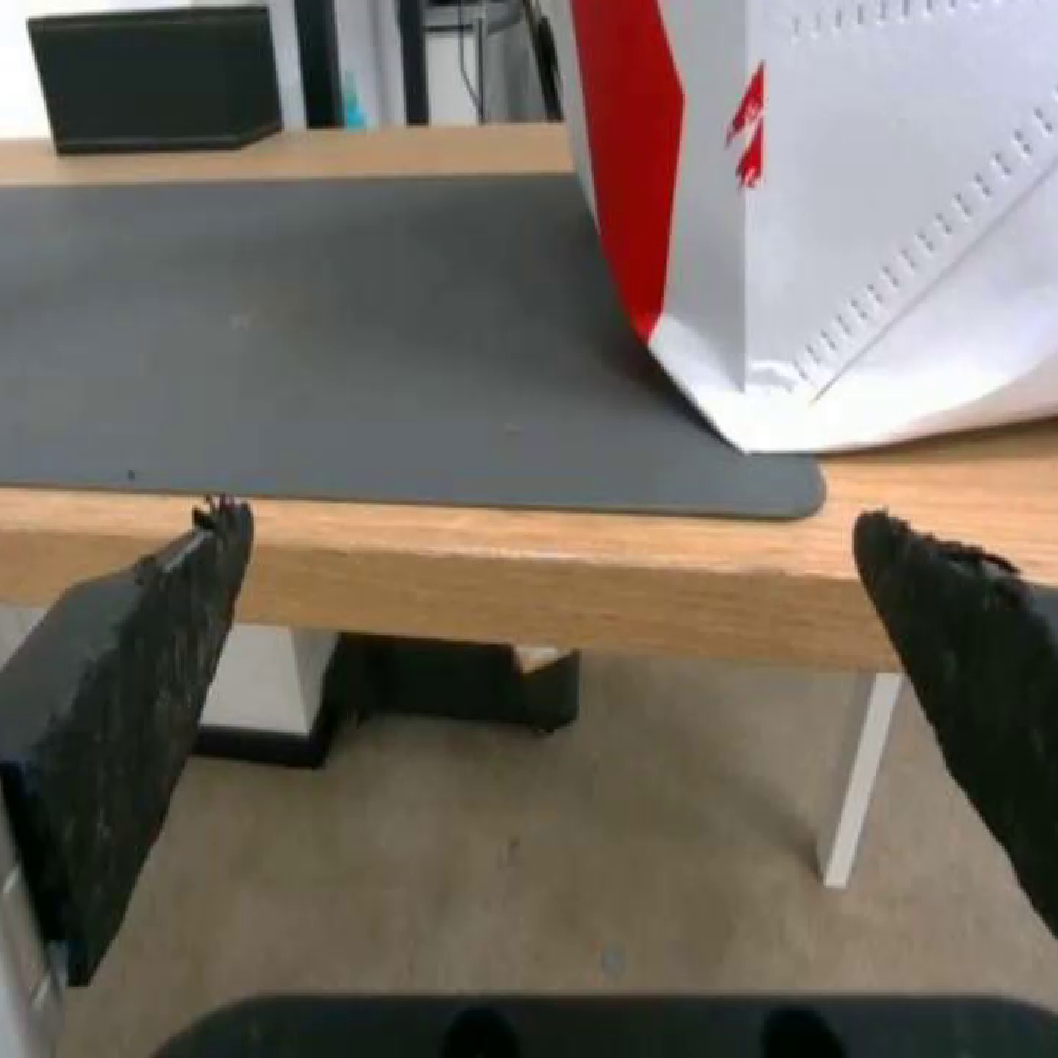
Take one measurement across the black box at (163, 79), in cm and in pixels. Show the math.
True span ≈ 23.1 cm
Opposite edges: (44, 87), (275, 73)
Span in pixels = √((275 - 44)² + (87 - 73)²) = 231 px
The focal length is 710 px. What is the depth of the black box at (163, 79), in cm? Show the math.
Distance = focal length · true span / span in pixels = 710 · 23.1 / 231 = 71.0 cm
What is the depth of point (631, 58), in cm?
21.2
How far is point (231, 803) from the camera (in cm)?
116.5
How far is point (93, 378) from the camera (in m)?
0.298
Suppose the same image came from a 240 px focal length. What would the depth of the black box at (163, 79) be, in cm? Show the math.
Distance = focal length · true span / span in pixels = 240 · 23.1 / 231 = 24.0 cm
